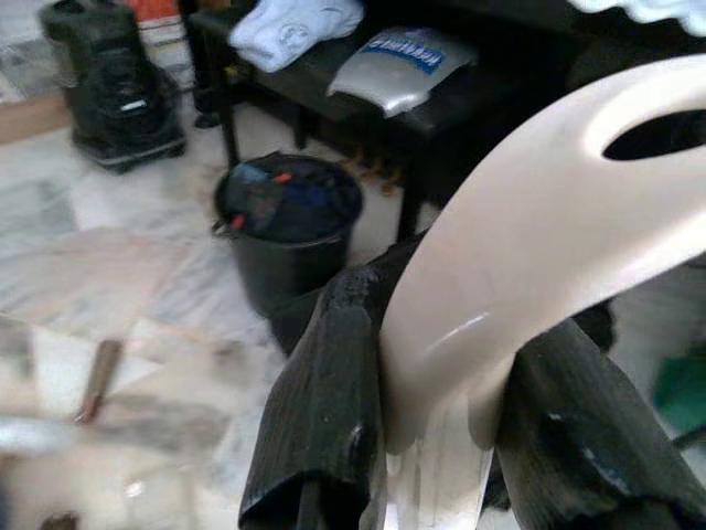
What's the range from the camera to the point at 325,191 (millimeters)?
862 mm

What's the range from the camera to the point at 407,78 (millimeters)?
712 mm

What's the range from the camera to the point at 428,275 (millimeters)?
64 mm

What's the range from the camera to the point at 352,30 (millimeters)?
880 mm

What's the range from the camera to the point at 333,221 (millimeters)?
842 mm

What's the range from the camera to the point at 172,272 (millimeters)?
1035 mm

